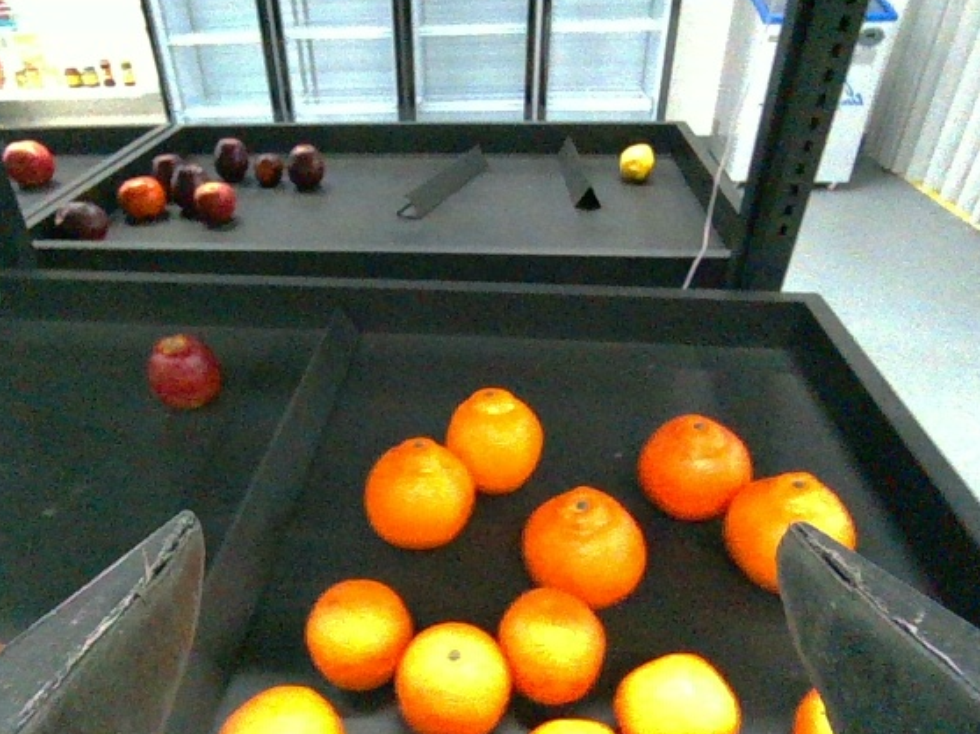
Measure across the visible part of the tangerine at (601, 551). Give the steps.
Real size ≈ 10.0 cm
Edges: (527, 519), (644, 570)
Size in pixels = √((644 − 527)² + (570 − 519)²) = 128 px
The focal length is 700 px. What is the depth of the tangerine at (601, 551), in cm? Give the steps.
Distance from the camera = focal length × real size / size in pixels = 700 × 10.0 / 128 = 54.7 cm
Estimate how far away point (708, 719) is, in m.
0.429
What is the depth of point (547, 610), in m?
0.495
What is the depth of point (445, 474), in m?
0.608
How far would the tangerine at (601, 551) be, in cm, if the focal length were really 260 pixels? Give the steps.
Distance from the camera = focal length × real size / size in pixels = 260 × 10.0 / 128 = 20.3 cm
